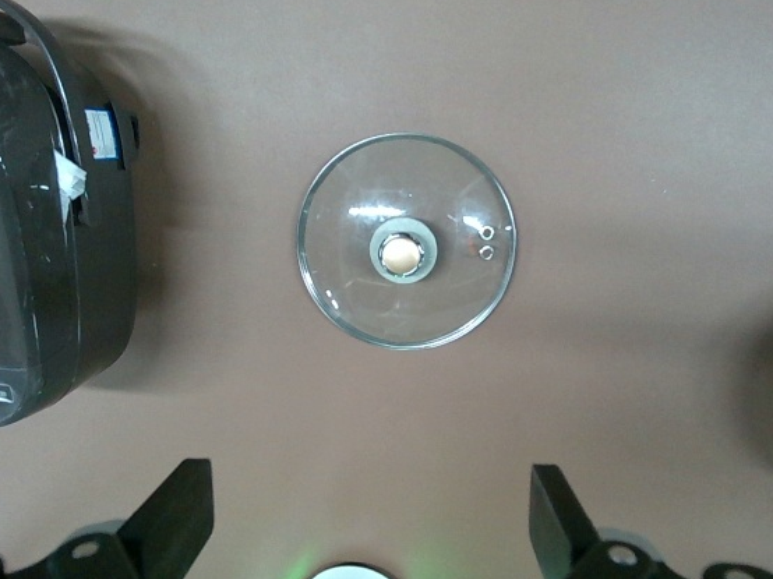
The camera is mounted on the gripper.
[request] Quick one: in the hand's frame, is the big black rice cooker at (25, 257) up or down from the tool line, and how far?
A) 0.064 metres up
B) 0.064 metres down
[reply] A)
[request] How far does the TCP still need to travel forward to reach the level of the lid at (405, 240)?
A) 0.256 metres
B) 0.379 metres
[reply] B)
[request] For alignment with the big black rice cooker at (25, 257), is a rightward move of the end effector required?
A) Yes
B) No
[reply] B)
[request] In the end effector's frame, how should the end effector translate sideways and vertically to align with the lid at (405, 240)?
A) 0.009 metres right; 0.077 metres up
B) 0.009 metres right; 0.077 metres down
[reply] A)
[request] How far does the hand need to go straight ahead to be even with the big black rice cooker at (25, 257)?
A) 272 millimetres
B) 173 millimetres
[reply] A)
